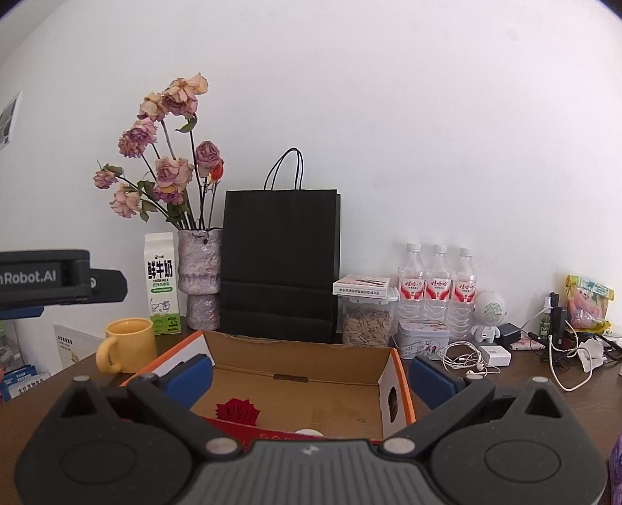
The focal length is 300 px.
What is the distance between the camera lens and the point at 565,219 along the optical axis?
0.58 meters

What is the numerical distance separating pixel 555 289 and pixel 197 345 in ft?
2.77

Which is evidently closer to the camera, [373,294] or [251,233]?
[373,294]

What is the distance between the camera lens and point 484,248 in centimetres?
63.6

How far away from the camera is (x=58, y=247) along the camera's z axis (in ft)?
3.00

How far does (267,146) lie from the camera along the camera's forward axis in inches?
28.41

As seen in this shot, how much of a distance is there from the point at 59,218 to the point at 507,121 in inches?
60.94

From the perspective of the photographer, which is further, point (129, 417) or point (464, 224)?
point (464, 224)

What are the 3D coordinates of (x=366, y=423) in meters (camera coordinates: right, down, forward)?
(0.075, 0.224, 0.351)

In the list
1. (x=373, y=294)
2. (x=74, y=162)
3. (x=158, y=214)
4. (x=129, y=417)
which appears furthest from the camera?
(x=74, y=162)

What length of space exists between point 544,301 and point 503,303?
16.6 centimetres

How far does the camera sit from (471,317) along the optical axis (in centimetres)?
61.8

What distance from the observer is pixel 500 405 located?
0.07 m

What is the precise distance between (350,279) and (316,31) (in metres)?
0.67

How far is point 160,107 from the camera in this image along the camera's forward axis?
0.54 metres

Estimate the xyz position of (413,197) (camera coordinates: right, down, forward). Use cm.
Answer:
(23.5, -13.0, 66.4)

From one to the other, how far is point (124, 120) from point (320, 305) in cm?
87.8

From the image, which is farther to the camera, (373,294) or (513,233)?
(513,233)

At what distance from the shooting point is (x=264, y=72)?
0.71 metres

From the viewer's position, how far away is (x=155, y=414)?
6.1 centimetres

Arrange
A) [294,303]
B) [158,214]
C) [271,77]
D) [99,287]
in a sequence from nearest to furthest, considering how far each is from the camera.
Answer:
[99,287]
[294,303]
[271,77]
[158,214]

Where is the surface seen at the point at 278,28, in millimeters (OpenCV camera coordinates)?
(-92, -649, 691)

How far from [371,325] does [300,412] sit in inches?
10.14
